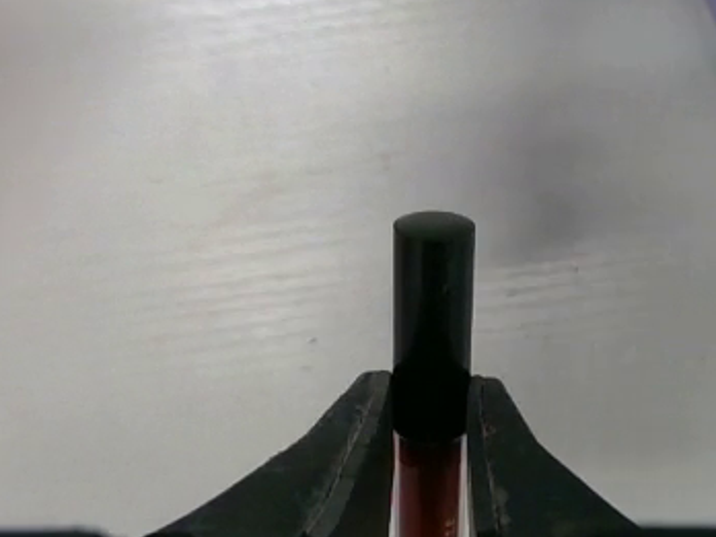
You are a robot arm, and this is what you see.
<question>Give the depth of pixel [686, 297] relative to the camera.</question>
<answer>approximately 19.6 cm</answer>
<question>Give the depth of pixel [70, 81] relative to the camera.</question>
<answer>approximately 20.0 cm</answer>
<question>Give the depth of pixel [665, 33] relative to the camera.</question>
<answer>approximately 17.5 cm</answer>
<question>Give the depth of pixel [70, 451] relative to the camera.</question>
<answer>approximately 23.9 cm</answer>
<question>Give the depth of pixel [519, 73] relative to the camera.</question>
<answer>approximately 18.3 cm</answer>
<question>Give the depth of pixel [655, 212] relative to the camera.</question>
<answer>approximately 19.0 cm</answer>
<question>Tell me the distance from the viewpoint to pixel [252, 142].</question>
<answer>approximately 19.9 cm</answer>
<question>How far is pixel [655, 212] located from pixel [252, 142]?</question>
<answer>approximately 9.9 cm</answer>
